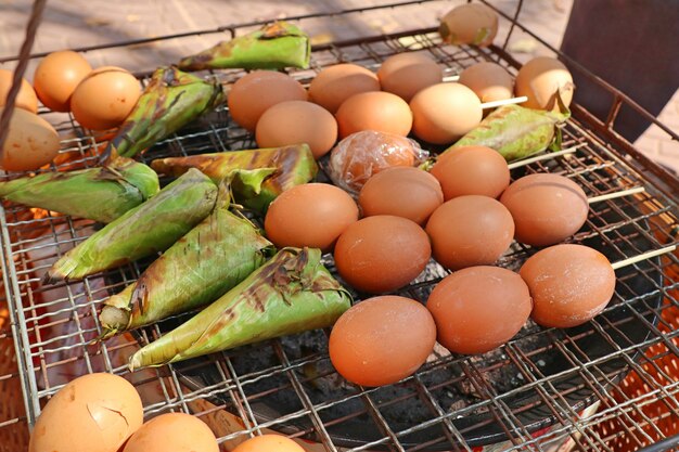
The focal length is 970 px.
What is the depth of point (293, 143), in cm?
62.2
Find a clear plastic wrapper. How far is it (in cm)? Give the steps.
Pixel: (370, 157)
Edges: (328, 169), (418, 144)
Span in pixels = √((418 − 328)² + (169 − 144)²) = 93 px
Actual span ≈ 5.8 cm
Depth = focal length × actual span ÷ span in pixels = 970 × 5.8 ÷ 93 = 60.5 cm
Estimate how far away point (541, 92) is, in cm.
67.8
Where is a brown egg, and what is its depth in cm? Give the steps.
Pixel: (382, 340)
Edges: (330, 359), (433, 321)
Span in pixels = √((433 − 330)² + (359 − 321)²) = 110 px
Actual span ≈ 5.5 cm
Depth = focal length × actual span ÷ span in pixels = 970 × 5.5 ÷ 110 = 48.5 cm
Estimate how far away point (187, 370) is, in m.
0.516
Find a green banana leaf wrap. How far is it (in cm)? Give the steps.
Pixel: (256, 309)
Edges: (130, 363), (334, 279)
Span in pixels = √((334 − 130)² + (363 − 279)²) = 221 px
Actual span ≈ 11.6 cm
Depth = focal length × actual span ÷ span in pixels = 970 × 11.6 ÷ 221 = 50.9 cm
